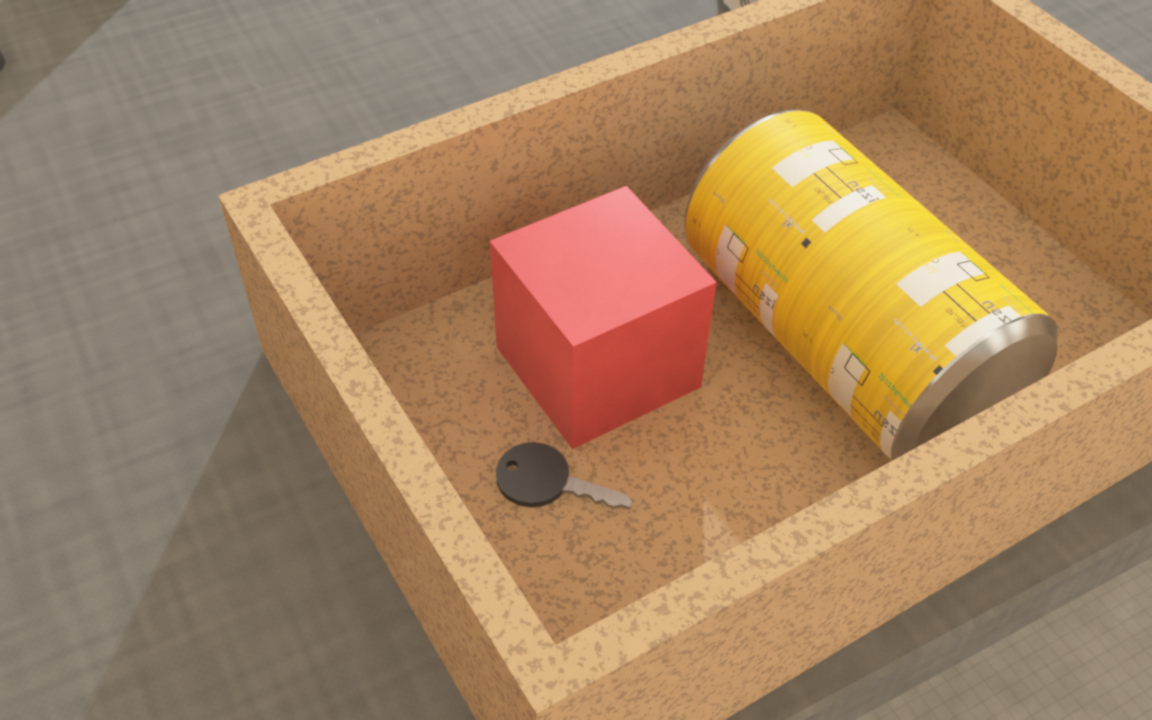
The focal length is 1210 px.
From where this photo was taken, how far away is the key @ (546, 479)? 0.396 m
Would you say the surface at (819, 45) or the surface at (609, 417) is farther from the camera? the surface at (819, 45)
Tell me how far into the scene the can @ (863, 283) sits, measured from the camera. 0.376 m
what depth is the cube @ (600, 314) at 0.375 m
